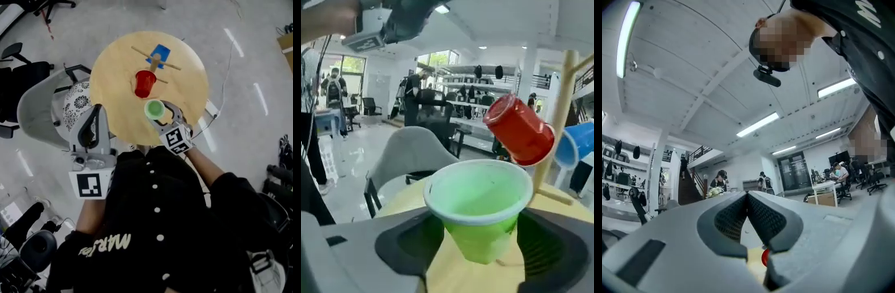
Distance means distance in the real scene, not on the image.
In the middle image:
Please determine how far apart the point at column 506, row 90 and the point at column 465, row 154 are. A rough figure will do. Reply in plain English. ~1.6 m
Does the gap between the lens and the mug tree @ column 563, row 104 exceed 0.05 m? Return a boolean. True
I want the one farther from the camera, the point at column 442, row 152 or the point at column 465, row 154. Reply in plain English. The point at column 465, row 154, it's more distant.
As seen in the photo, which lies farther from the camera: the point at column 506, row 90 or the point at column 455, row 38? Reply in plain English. The point at column 455, row 38 is the more distant one.
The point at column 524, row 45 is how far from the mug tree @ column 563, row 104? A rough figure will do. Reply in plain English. Around 3.3 m, point to point.
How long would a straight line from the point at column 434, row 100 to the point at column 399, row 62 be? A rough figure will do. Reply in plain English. Just about 5.6 m.
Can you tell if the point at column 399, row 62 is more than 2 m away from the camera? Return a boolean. True
